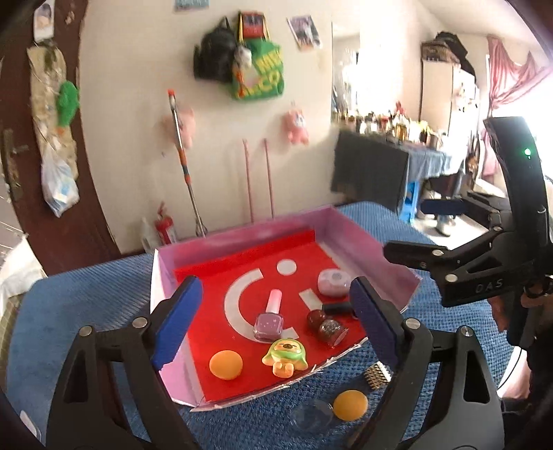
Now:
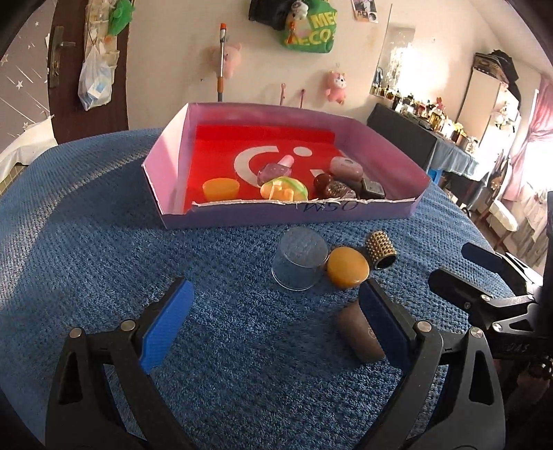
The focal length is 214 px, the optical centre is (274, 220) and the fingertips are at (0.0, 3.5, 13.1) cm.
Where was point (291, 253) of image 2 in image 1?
[301, 425]
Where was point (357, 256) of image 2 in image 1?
[357, 396]
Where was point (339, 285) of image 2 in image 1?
[346, 420]
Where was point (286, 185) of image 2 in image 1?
[285, 360]
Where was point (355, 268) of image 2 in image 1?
[355, 407]
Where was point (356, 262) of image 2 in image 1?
[357, 403]
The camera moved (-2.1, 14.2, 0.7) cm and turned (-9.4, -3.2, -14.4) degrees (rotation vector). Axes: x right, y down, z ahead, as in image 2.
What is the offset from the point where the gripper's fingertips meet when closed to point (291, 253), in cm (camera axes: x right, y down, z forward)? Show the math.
Match in image 1: (301, 425)
Lens distortion: too large to triangulate
Depth by eye ≈ 14.7 cm
Right of the camera = (x - centre x) * depth / focal length = (291 - 274) * 14.7 / 214 = 1.2 cm
Down from the camera = (y - centre y) * depth / focal length = (253 - 220) * 14.7 / 214 = 2.3 cm
Offset = (right, down, depth) - fingertips = (1.2, 2.3, 14.7) - (0.0, 3.5, 13.1) = (1.2, -1.2, 1.6) cm
Between the fingers? no
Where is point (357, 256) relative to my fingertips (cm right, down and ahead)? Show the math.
Match in image 1: (357, 396)
Lens distortion: too large to triangulate
Depth by eye ≈ 17.2 cm
Right of the camera ≈ 7.1 cm
Down from the camera ≈ 3.1 cm
Offset = (right, down, depth) - fingertips = (7.1, 3.1, 17.2) - (0.0, 3.5, 13.1) = (7.1, -0.4, 4.1) cm
Between the fingers? no
